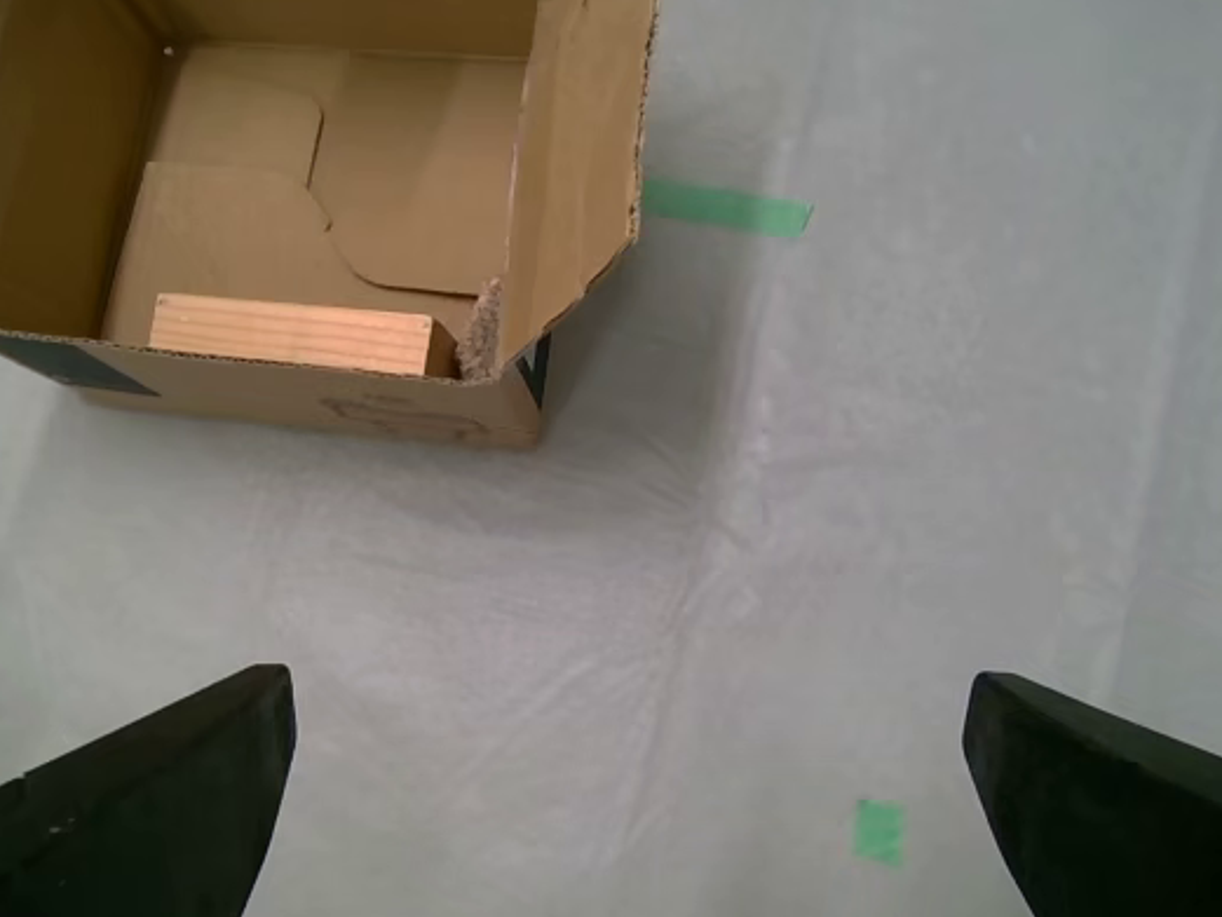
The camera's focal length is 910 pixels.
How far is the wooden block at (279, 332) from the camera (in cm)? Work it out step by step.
Physical size ≈ 12.0 cm
Edge pixels: (154, 322), (453, 348)
Size in pixels = √((453 − 154)² + (348 − 322)²) = 300 px
Depth = focal length × physical size / size in pixels = 910 × 12.0 / 300 = 36.4 cm
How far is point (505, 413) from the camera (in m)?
0.333
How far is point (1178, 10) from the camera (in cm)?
38.6
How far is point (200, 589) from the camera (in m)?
0.399
